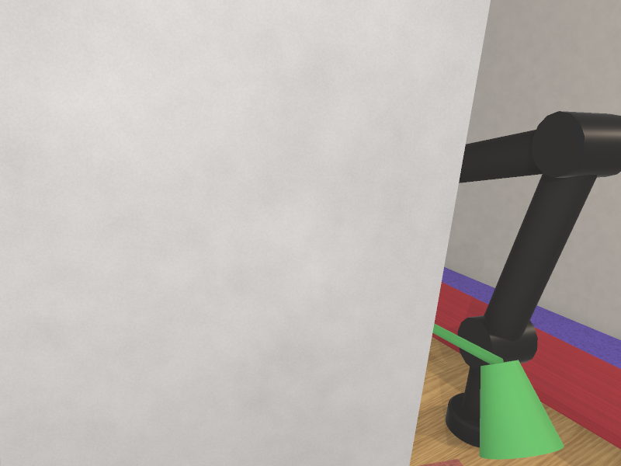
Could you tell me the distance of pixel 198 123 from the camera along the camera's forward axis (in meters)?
0.221

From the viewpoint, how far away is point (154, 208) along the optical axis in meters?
0.228

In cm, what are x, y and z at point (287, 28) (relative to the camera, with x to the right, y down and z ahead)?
(-0.9, -8.2, 21.7)

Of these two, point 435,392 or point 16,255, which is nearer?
point 16,255

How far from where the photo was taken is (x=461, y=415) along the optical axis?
0.850m

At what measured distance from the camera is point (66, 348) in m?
0.238

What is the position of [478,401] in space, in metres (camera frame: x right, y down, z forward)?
(0.258, 0.260, 0.835)

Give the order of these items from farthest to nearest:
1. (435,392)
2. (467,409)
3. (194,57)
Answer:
(435,392), (467,409), (194,57)

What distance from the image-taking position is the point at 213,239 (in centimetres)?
23.9

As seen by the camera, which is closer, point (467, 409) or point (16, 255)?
point (16, 255)

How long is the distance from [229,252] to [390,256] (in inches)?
3.07

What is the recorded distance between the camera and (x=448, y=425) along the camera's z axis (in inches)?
34.18

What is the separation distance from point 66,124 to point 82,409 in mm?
130

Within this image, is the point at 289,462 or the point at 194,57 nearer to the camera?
the point at 194,57

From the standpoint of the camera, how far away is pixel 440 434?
857 millimetres

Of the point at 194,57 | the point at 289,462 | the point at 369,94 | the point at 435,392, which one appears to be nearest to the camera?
the point at 194,57

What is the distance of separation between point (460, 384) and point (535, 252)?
1.226 ft

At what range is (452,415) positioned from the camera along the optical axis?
854mm

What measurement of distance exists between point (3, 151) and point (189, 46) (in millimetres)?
81

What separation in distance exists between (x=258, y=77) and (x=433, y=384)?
873mm

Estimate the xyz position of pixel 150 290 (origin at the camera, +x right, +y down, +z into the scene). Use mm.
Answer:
(-70, 25, 239)

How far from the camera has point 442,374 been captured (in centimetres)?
102.2

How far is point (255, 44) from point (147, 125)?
0.054m
